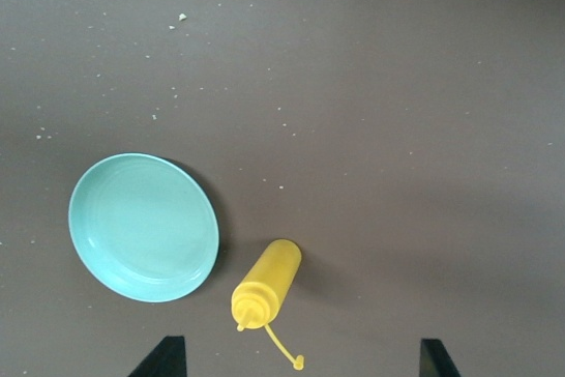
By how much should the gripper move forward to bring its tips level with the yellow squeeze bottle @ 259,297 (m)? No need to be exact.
For the fingertips to be even with the yellow squeeze bottle @ 259,297, the arm must advance 0.21 metres.
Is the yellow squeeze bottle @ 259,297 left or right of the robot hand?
With respect to the fingers, the yellow squeeze bottle @ 259,297 is located on the left.
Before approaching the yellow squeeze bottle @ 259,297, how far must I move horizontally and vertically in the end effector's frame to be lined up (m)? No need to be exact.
To line the gripper up with the yellow squeeze bottle @ 259,297 in its own frame, it should move 0.06 metres to the left and 0.06 metres down.
